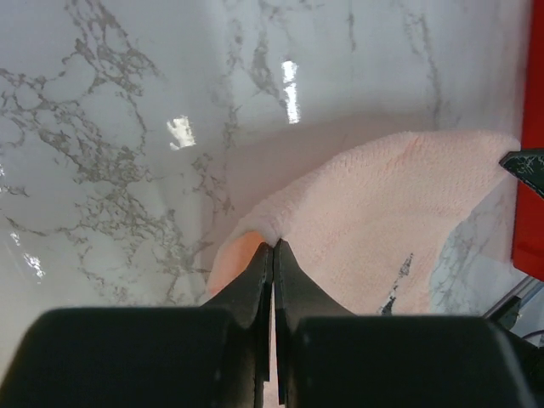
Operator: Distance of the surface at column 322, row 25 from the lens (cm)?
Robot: roughly 20.5 centimetres
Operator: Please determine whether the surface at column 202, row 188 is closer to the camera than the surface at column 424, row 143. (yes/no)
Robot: yes
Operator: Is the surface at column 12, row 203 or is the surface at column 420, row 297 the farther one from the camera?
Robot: the surface at column 420, row 297
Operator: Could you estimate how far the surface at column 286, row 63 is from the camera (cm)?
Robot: roughly 20.0 centimetres
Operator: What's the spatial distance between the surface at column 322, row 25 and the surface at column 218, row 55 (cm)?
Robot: roughly 7.3 centimetres
